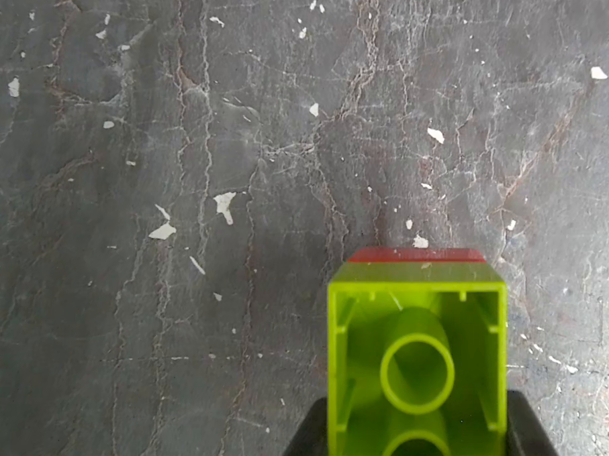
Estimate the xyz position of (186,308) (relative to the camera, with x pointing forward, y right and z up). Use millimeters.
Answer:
(179, -38, -25)

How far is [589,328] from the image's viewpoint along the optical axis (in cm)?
14.1

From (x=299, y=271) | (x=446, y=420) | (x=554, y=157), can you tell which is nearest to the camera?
(x=446, y=420)

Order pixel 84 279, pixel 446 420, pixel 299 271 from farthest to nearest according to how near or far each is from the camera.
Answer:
pixel 84 279 > pixel 299 271 > pixel 446 420

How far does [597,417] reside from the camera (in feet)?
0.468

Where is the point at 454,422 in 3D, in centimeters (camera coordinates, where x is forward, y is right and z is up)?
(7.8, 2.6, -3.1)

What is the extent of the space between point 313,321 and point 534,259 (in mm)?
80

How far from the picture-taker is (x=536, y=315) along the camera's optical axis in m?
0.145

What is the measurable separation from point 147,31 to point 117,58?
14mm

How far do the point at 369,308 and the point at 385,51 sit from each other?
0.326 ft

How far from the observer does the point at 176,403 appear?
183 mm

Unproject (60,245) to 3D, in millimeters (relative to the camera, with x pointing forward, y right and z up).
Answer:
(190, -83, -4)

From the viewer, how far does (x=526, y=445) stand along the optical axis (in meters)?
0.067

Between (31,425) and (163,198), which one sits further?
(31,425)

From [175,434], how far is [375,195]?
0.349 ft

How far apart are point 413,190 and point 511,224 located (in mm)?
36

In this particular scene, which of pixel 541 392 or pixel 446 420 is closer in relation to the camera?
pixel 446 420

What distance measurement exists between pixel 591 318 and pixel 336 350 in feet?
0.364

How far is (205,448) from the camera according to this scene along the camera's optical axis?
0.182 meters

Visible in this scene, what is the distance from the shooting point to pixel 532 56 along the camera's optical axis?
0.137 metres

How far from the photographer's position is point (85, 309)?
19.0 cm

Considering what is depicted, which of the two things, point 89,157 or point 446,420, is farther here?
point 89,157

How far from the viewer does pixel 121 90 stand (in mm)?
179
